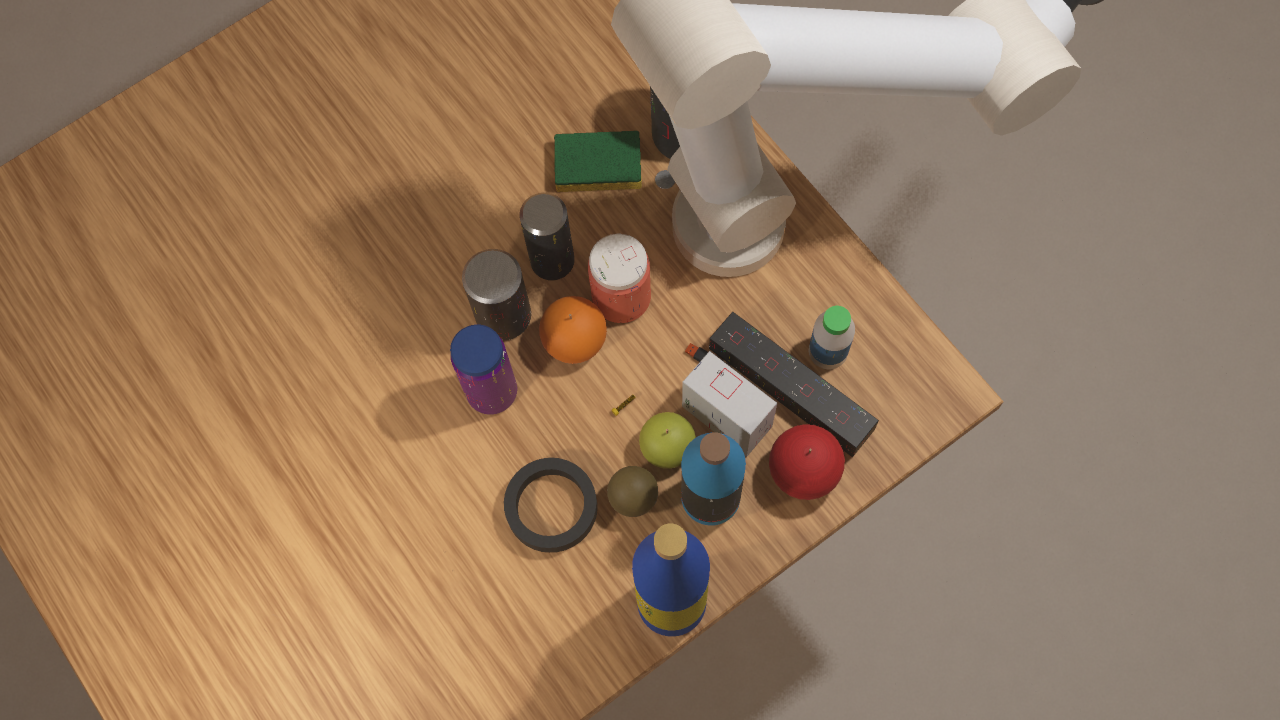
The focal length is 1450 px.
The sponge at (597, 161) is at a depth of 175 centimetres.
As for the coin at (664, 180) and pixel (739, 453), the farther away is the coin at (664, 180).
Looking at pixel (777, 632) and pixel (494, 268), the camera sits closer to pixel (494, 268).
